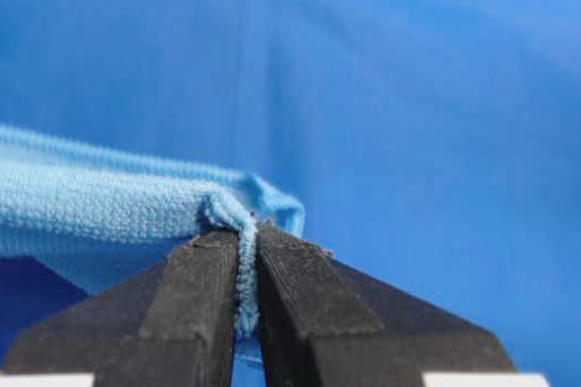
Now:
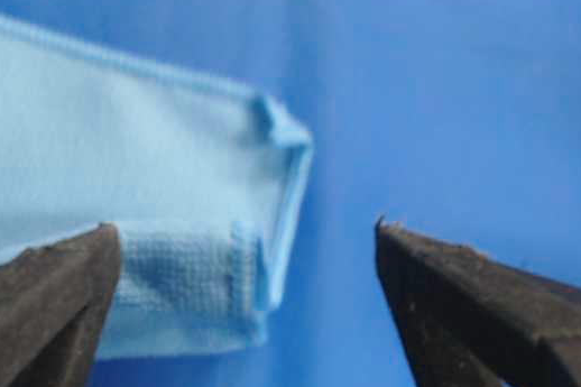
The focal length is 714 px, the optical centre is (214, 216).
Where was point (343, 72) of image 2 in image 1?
[330, 146]
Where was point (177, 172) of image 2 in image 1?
hidden
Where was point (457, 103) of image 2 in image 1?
[443, 168]
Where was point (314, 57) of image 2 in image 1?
[301, 134]
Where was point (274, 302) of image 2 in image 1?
hidden
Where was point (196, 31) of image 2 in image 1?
[186, 119]
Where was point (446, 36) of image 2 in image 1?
[429, 102]
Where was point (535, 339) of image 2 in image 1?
on the gripper
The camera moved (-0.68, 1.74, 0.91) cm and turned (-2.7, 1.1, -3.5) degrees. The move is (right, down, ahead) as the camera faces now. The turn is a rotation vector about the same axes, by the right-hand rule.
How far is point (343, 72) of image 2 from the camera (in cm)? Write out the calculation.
Same point in image 1: (330, 146)
Lens distortion: small
Corrected for the turn = (330, 146) rotated by (2.7, -1.1, 3.5) degrees = (322, 119)
Disparity in y = 119 - 72 = 47 px
Pixels from centre = 119 - 216 = -97 px
Depth = (focal length · move down - pixels from centre · move ahead) / disparity = (714 · 1.74 - (-97) · 0.91) / 47 = (1242.36 - (-88.27)) / 47 = 1330.63 / 47 = 28.3 cm
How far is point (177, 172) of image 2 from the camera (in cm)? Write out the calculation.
Same point in image 1: hidden, so can't triangulate
Depth ≈ 23.0 cm
